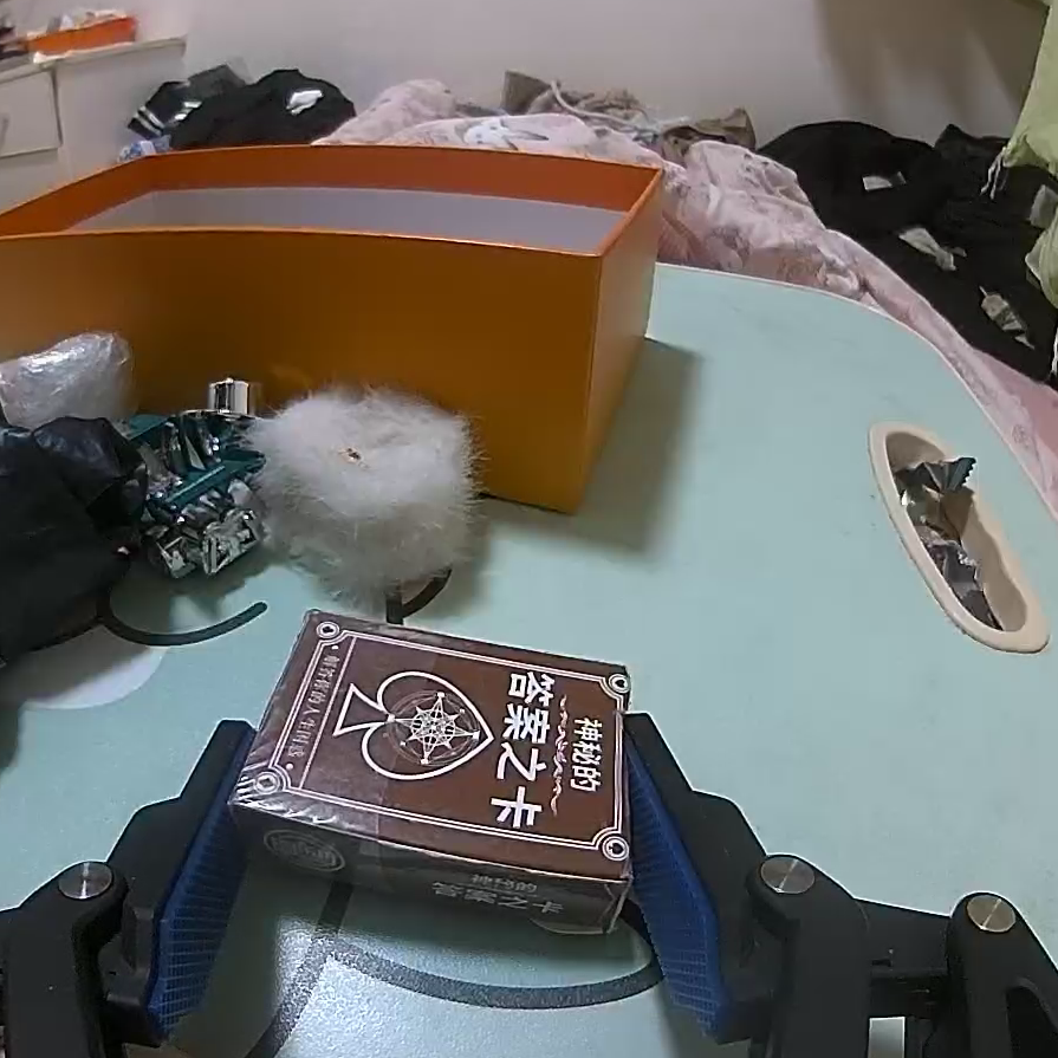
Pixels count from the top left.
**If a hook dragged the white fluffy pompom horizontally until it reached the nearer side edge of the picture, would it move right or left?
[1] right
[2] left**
2

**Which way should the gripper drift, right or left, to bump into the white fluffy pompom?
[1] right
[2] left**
2

